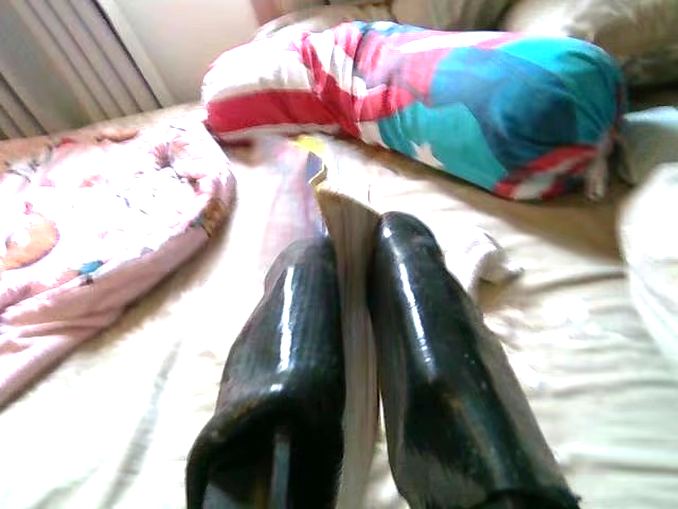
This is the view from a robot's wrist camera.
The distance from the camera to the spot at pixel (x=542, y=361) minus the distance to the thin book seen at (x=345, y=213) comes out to 13.6 in.
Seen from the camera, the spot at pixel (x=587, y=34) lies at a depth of 24.6 in.
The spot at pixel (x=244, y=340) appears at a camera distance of 2.6 in.
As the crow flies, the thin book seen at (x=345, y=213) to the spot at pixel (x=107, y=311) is 26.5 in.
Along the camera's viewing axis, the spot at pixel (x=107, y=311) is 25.7 in out.
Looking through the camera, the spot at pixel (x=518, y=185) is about 22.2 in away.
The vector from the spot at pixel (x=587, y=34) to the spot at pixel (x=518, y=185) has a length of 10.9 in.
